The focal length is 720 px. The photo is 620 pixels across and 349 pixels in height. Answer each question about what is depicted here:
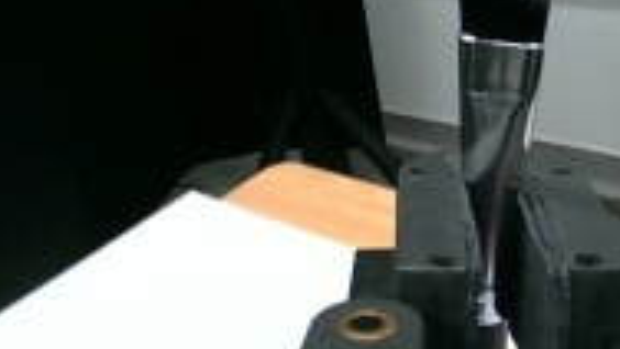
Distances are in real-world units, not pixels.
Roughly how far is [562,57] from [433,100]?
1.287ft

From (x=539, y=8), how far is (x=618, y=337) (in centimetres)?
4.1

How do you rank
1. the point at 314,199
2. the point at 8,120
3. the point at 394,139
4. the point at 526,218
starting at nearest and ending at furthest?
the point at 526,218 → the point at 314,199 → the point at 8,120 → the point at 394,139

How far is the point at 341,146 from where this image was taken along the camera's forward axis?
5.584ft

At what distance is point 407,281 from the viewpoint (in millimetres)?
77

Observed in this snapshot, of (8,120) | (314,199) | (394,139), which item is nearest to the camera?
(314,199)

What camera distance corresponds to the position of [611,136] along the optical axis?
1.491 metres

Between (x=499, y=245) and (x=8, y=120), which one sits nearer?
(x=499, y=245)

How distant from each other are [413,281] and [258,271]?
1.456 ft

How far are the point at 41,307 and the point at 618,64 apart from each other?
4.016ft

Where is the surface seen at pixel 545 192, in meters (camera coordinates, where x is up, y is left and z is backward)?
(-0.002, -0.031, -0.092)

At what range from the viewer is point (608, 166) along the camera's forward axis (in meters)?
1.533

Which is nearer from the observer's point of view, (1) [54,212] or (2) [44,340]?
(2) [44,340]

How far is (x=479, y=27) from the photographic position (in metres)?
0.089

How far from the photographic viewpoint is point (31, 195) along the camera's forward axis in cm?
137.6

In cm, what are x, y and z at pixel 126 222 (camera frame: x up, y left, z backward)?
(-9.7, 36.2, -153.3)

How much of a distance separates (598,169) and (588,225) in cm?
160.1

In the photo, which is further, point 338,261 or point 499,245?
point 338,261

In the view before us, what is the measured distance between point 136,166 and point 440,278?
1.482 m

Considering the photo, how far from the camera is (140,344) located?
0.478 metres

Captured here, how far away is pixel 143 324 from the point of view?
19.51 inches

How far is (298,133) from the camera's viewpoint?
1688mm

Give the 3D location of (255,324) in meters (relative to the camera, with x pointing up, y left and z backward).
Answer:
(-0.095, 0.032, -0.466)
